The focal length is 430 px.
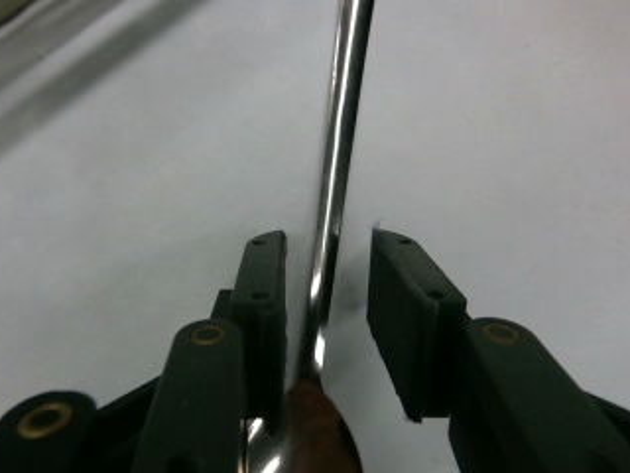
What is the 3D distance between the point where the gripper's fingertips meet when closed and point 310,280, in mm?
7

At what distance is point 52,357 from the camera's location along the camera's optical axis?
0.101m

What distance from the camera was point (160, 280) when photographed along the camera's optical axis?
106mm

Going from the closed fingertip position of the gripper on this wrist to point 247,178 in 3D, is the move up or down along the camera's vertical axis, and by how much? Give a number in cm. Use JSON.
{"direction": "up", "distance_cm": 2.3}

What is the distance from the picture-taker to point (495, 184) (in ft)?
0.407

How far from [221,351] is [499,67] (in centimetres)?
11.4

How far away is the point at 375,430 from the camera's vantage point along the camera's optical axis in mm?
114

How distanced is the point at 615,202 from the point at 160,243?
0.429 ft

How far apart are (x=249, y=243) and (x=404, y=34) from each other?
75 mm

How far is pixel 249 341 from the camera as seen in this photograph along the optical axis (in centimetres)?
6.9

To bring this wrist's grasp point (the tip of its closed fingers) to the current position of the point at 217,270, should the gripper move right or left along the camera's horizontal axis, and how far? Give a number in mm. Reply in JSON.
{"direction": "left", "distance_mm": 29}

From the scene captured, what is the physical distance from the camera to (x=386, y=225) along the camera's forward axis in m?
0.118

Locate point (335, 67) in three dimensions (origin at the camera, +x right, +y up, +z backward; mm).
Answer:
(5, 46, -118)

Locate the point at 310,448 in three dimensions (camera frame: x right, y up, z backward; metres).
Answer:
(-0.001, -0.043, -0.086)

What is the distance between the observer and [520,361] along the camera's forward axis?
62 millimetres

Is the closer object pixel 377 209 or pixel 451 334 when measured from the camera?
pixel 451 334

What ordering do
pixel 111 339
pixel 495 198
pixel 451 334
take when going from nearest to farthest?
pixel 451 334, pixel 111 339, pixel 495 198

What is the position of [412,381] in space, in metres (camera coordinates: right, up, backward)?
(0.017, -0.025, -0.074)

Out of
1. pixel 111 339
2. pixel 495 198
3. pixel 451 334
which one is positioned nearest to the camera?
pixel 451 334

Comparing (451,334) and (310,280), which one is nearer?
(451,334)

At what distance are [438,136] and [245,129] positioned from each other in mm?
54

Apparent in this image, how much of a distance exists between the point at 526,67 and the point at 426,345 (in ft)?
0.324

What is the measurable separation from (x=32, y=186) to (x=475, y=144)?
0.119 metres

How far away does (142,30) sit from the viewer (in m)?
0.109

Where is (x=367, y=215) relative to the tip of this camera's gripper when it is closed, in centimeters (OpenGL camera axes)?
(1.0, 1.3, -0.3)

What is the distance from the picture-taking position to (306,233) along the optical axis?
114 millimetres

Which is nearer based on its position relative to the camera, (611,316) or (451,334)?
(451,334)
